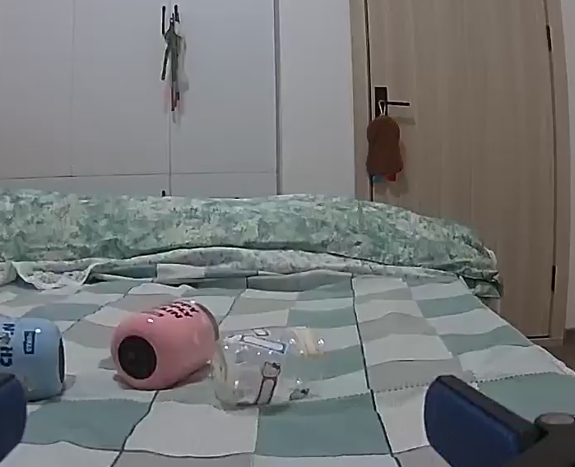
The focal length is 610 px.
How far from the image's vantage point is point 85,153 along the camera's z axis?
2.380 meters

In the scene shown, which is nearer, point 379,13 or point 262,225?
point 262,225

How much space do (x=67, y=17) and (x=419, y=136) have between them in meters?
1.531

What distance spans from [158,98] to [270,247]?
4.557ft

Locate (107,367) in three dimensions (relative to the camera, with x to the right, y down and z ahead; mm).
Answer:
(-191, 145, 625)

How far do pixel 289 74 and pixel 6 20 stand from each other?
1.259 metres

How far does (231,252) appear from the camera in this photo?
1.173 meters

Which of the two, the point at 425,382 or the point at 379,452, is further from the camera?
the point at 425,382

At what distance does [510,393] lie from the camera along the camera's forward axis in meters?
0.488

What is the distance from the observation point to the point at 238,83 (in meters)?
2.358

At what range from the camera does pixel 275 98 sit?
7.744 feet

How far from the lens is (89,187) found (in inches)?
93.99

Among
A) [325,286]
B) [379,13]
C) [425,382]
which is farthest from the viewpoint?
[379,13]

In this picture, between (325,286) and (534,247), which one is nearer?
(325,286)

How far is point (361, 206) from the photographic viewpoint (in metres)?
1.390

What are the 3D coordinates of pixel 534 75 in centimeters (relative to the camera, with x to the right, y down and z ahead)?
(103.4, -65.0, 233.9)

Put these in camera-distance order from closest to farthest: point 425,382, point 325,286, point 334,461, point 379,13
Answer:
point 334,461 → point 425,382 → point 325,286 → point 379,13

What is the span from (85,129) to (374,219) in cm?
150.9

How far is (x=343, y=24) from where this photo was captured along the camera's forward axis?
233.9 centimetres

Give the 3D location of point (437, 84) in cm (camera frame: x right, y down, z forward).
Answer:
(60.5, -59.2, 234.9)

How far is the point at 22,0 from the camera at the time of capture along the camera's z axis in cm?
234.1

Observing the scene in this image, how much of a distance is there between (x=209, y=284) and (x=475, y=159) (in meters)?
1.570

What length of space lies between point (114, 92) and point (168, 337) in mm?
1995
